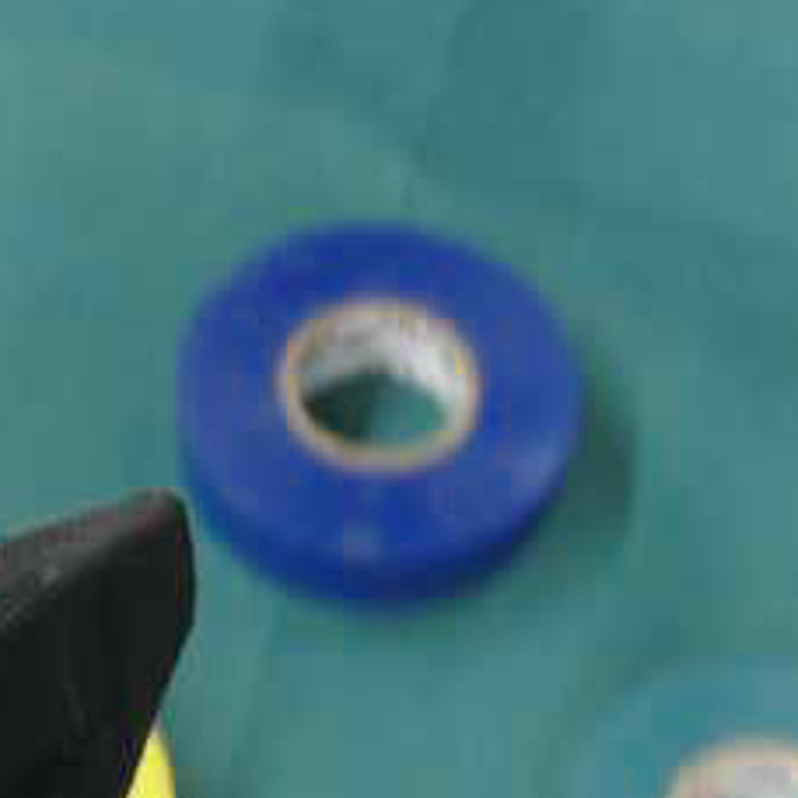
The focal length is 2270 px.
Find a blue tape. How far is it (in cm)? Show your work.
Position in the image: (355, 533)
Edge pixels: (180, 414), (579, 414)
Apparent size = 579 − 180 = 399 px
True size ≈ 7.2 cm
Depth = focal length × true size ÷ apparent size = 2270 × 7.2 ÷ 399 = 41.0 cm
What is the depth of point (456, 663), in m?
0.40
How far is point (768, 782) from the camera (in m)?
0.39
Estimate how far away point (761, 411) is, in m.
0.44
